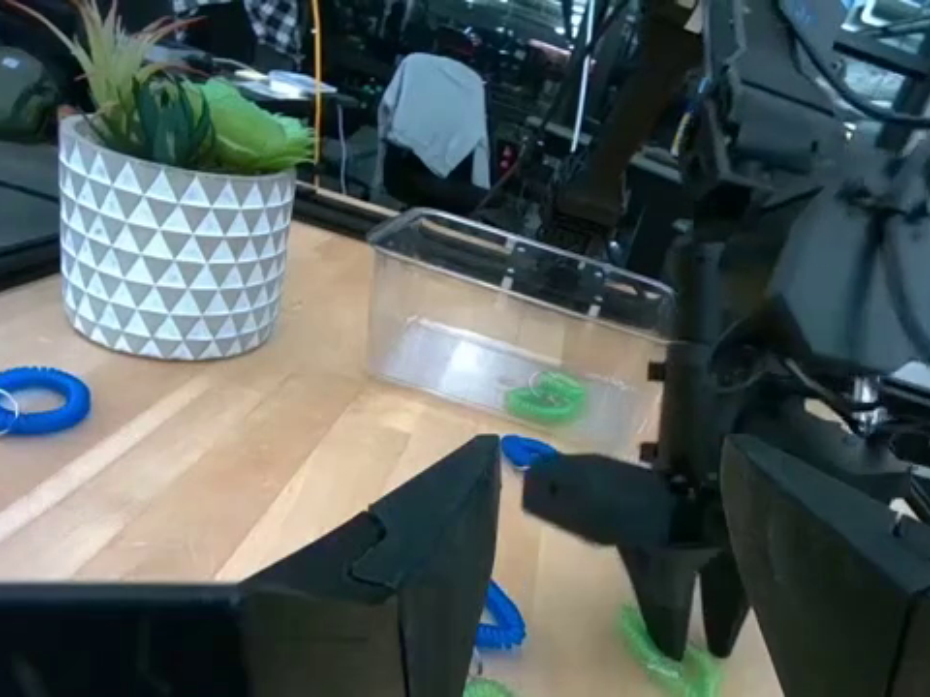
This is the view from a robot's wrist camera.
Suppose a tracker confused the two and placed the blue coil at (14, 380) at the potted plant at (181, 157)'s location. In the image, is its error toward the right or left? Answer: right
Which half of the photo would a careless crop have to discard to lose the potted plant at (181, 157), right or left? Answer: left
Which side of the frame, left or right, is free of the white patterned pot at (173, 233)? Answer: right
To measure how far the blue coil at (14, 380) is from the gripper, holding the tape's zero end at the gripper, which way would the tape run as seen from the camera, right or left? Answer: left
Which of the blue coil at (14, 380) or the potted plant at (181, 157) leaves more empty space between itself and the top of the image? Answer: the blue coil
